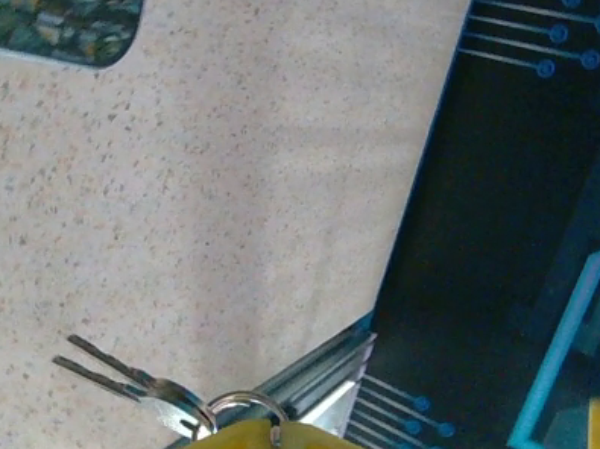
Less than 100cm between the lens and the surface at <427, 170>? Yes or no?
yes
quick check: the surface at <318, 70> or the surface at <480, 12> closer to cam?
the surface at <318, 70>
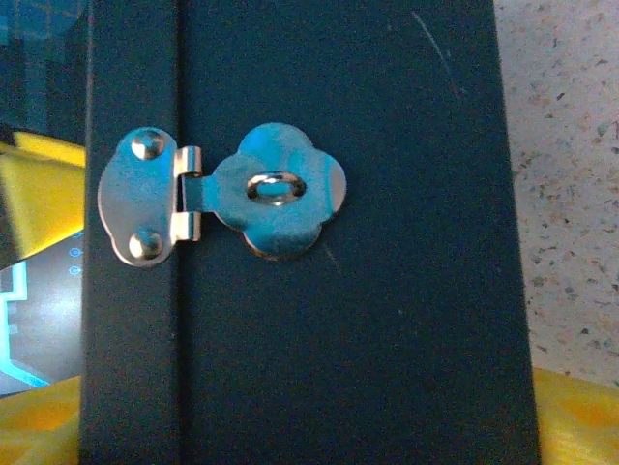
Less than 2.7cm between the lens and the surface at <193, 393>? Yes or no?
no
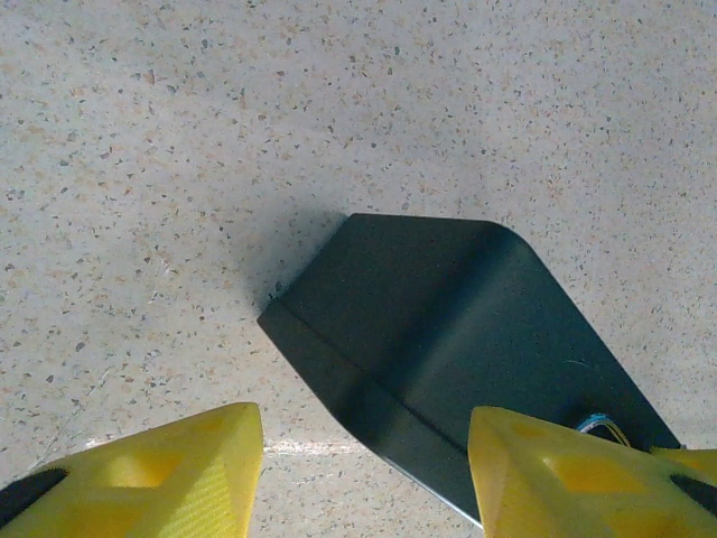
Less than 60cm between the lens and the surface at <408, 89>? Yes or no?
yes
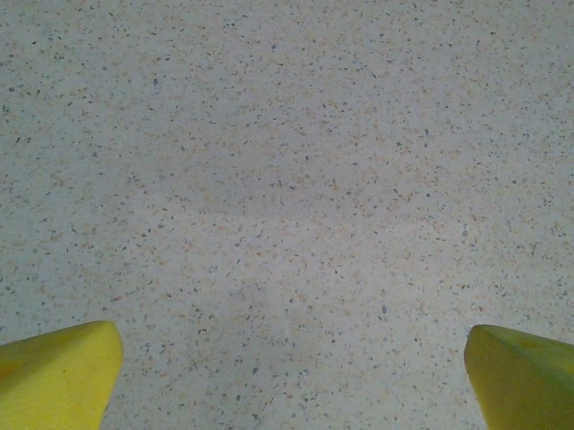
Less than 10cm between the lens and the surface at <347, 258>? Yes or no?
no
